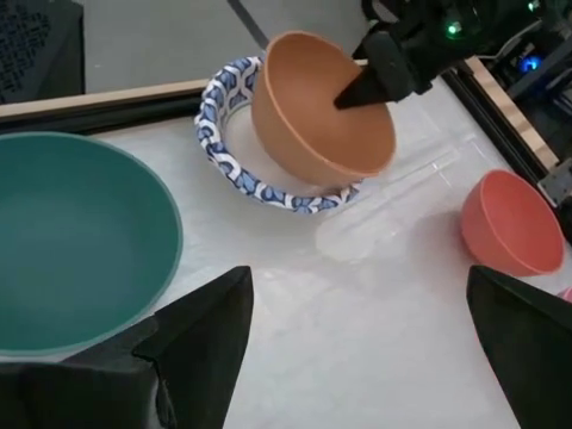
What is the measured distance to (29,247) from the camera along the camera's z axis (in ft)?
1.012

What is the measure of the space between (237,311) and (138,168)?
9.51 inches

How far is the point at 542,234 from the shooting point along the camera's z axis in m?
0.509

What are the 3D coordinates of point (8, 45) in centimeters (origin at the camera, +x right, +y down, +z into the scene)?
(-46.3, -28.4, 69.6)

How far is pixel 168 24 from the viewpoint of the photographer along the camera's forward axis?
167.3cm

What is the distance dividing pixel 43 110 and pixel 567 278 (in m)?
0.741

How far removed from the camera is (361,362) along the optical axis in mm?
380

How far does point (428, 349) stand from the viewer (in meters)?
0.417

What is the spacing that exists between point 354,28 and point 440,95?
1840 mm

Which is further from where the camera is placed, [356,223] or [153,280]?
[356,223]

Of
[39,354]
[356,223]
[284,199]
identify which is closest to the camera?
[39,354]

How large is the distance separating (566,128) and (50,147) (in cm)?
303.9

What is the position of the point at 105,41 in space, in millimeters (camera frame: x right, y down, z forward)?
(-663, -642, 1496)

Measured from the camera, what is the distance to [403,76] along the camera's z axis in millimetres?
306

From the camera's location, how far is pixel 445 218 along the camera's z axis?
0.536 meters

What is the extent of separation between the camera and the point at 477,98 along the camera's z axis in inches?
29.11

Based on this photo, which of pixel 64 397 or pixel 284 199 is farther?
pixel 284 199
